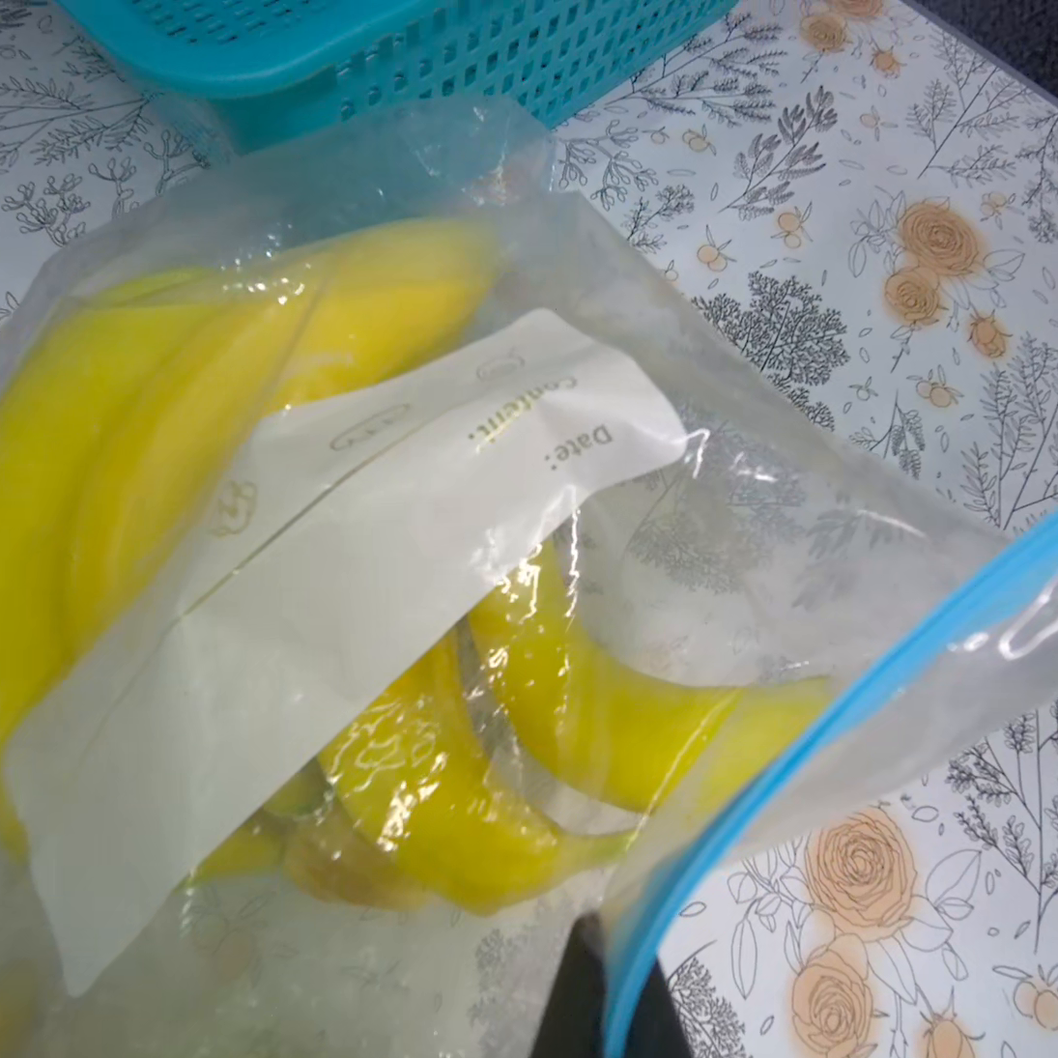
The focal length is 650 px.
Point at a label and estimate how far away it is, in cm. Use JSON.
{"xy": [391, 493], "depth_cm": 13.3}
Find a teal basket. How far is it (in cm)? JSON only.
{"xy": [275, 66], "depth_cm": 16.7}
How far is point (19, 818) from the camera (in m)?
0.14
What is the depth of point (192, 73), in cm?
16.3
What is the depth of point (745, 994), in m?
0.20
